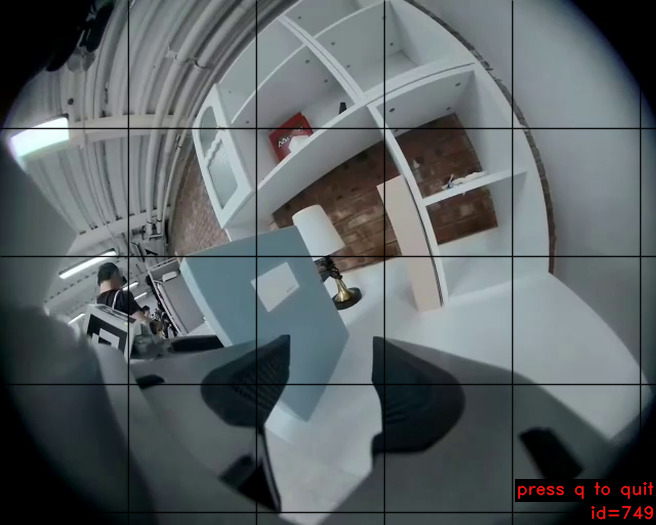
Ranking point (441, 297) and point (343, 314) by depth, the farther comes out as point (343, 314).
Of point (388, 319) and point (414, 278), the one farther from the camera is point (388, 319).
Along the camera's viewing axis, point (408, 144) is 465 mm out.
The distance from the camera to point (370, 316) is 442 mm.
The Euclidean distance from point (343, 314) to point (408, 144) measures 676 mm.
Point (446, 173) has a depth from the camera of 448 mm.
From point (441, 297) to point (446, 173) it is 458 mm.
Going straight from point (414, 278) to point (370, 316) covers 181 mm.
